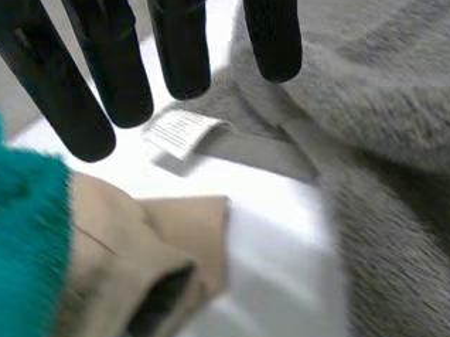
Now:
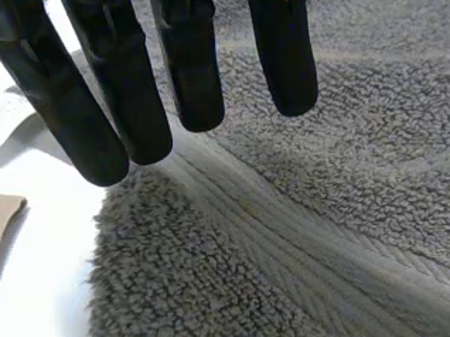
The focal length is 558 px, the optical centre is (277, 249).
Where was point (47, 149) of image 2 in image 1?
[225, 156]
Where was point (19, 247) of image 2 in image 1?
[237, 238]
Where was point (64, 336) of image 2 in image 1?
[313, 305]
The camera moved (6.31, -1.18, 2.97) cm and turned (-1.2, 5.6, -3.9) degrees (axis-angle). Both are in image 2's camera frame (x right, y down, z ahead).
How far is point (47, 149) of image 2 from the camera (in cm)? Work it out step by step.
In image 1: (225, 156)
Lens distortion: small
With the camera's turn undone = (225, 156) rotated by (1.2, -5.6, 3.9) degrees = (176, 137)
Shift in x = 176 - 47 = 129 px
Pixels from centre = 176 - 277 = -101 px
Depth = (focal length × move right - pixels from centre × move ahead) / shift = (558 × 6.31 - (-101) × 2.97) / 129 = (3520.98 - (-299.97)) / 129 = 3820.95 / 129 = 29.6 cm
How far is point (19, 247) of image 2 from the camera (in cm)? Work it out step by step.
In image 1: (237, 238)
Lens distortion: small
With the camera's turn undone = (237, 238) rotated by (1.2, -5.6, 3.9) degrees = (183, 222)
Shift in x = 183 - 19 = 164 px
Pixels from centre = 183 - 277 = -94 px
Depth = (focal length × move right - pixels from centre × move ahead) / shift = (558 × 6.31 - (-94) × 2.97) / 164 = (3520.98 - (-279.18)) / 164 = 3800.16 / 164 = 23.2 cm
